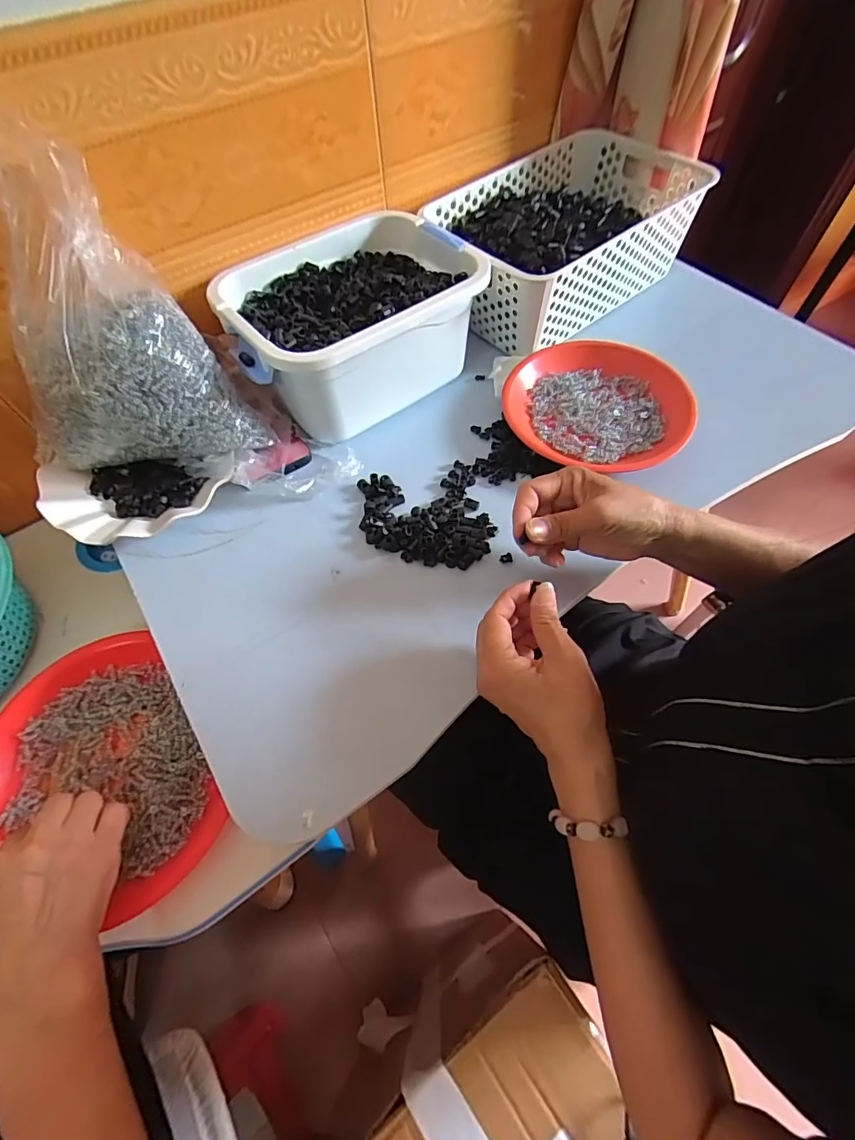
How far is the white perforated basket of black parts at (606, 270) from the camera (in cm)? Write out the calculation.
Edge pixels: (480, 294), (718, 180)
Physical size ≈ 33.0 cm
Size in pixels = √((718 - 480)² + (294 - 180)²) = 264 px
Focal length ≈ 470 px
Depth = focal length · physical size / size in pixels = 470 · 33.0 / 264 = 58.8 cm
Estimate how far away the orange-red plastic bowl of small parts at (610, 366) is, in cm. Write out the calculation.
Edge pixels: (501, 408), (698, 409)
Physical size ≈ 21.6 cm
Size in pixels = √((698 - 501)² + (409 - 408)²) = 197 px
Depth = focal length · physical size / size in pixels = 470 · 21.6 / 197 = 51.5 cm
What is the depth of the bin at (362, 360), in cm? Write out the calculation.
Edge pixels: (247, 375), (484, 256)
Physical size ≈ 29.4 cm
Size in pixels = √((484 - 247)² + (375 - 256)²) = 265 px
Depth = focal length · physical size / size in pixels = 470 · 29.4 / 265 = 52.1 cm
